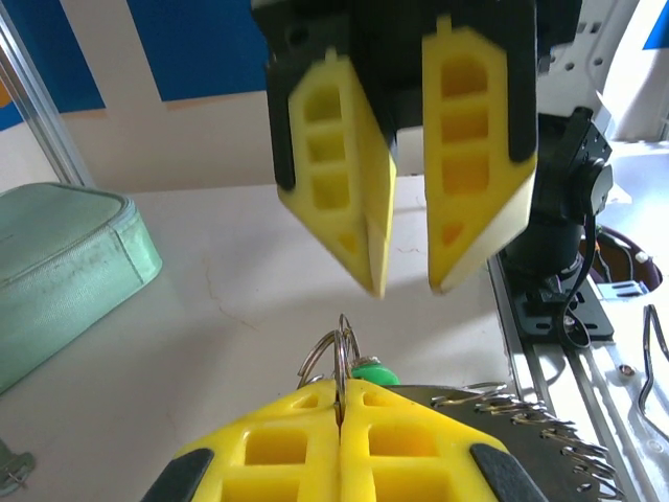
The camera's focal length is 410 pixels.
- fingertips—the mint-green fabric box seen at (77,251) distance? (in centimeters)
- 39.3 cm
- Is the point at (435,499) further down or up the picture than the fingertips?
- down
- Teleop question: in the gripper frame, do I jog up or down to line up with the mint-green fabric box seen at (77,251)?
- down
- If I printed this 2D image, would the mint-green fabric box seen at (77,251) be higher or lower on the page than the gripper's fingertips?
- higher
